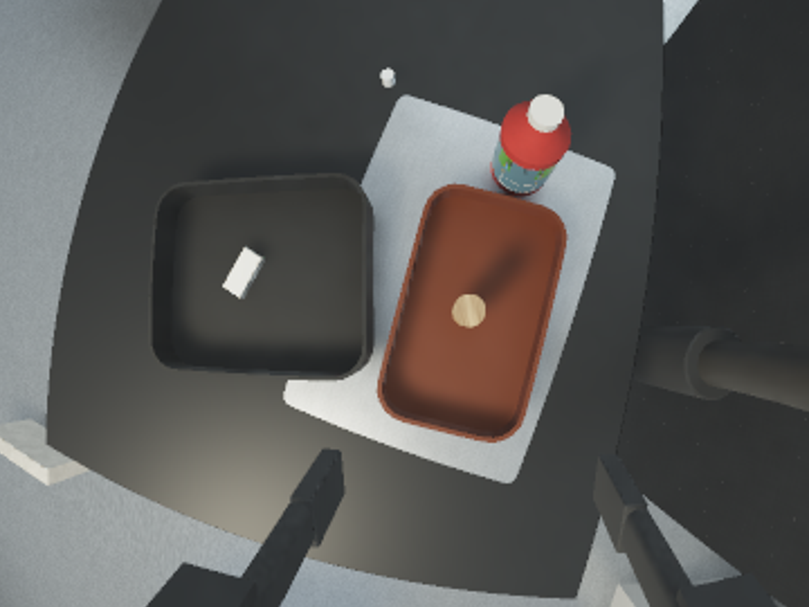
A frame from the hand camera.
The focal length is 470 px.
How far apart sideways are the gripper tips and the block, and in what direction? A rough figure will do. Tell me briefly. It comes to 10 inches left.
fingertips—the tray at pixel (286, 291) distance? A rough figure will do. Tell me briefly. Close to 17 inches.
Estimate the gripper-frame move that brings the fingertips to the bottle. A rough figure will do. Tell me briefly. 2 inches right, 6 inches up and 11 inches forward to reach the bottle.
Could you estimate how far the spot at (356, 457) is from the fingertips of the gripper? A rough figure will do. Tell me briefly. Around 16 inches to the spot at (356, 457).
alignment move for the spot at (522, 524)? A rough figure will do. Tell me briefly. Move 2 inches right and 10 inches down to align with the spot at (522, 524).
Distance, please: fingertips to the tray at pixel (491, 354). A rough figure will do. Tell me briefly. About 15 inches from the tray at pixel (491, 354).
